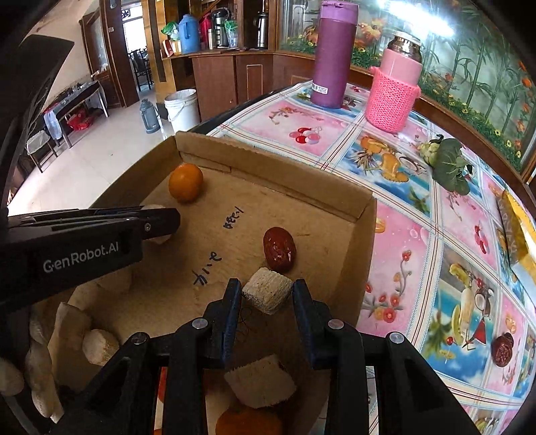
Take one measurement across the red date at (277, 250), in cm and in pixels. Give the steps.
Actual size ≈ 2.1 cm
Edge pixels: (264, 253), (296, 247)
Size in the image = √((296 - 264)² + (253 - 247)²) = 33 px
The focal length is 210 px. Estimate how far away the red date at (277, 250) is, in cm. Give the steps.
Depth = focal length × actual size / size in the image = 210 × 2.1 / 33 = 13.4 cm
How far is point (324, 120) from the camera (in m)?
0.280
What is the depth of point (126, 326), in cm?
11.2
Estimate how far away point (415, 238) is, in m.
0.162
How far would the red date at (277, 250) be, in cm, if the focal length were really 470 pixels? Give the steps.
Depth = focal length × actual size / size in the image = 470 × 2.1 / 33 = 29.9 cm
